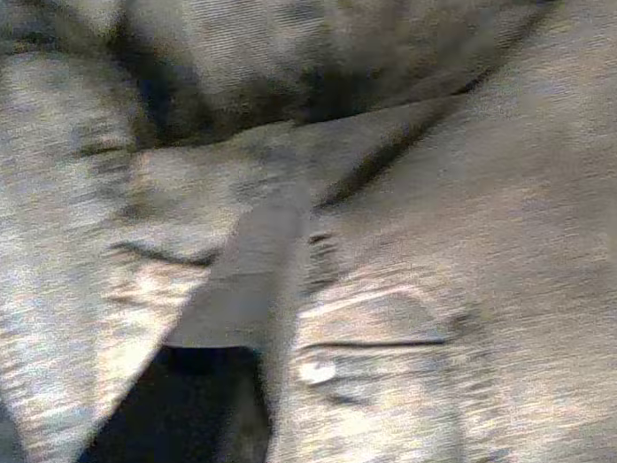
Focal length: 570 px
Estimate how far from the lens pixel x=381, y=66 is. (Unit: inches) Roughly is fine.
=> About 7in.
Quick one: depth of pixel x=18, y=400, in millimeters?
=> Somewhere near 169mm.
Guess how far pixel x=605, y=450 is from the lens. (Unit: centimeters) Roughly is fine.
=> Pixel x=605, y=450 sits about 14cm away.
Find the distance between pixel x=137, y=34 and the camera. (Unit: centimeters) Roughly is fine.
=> 19cm from the camera.
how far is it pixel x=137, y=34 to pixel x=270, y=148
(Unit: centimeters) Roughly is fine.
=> approx 7cm
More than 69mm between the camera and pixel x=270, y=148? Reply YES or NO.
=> YES
